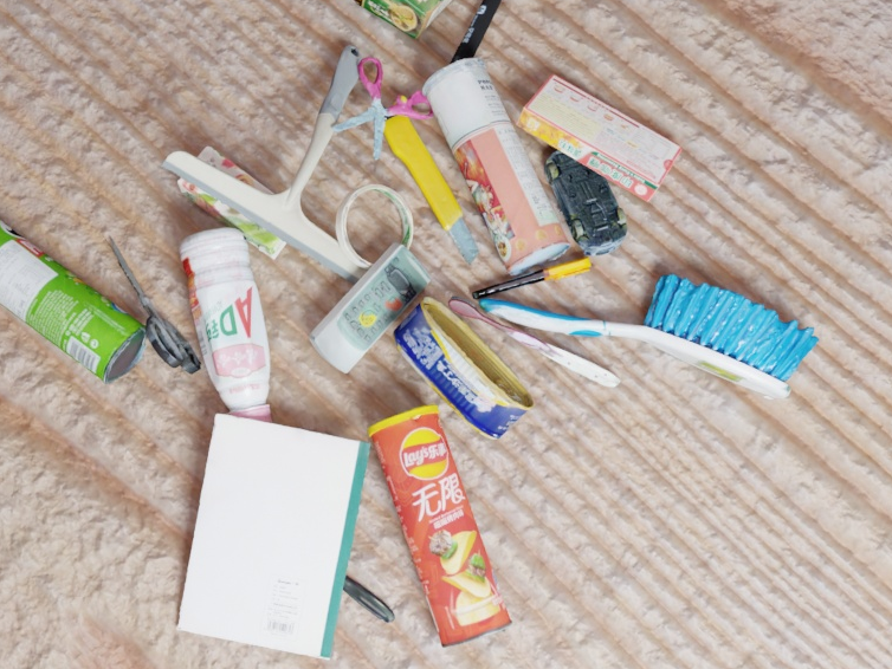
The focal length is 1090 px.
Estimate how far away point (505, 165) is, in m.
1.058
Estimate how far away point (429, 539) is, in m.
0.976
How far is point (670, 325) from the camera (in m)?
1.036
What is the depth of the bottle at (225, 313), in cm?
106.4
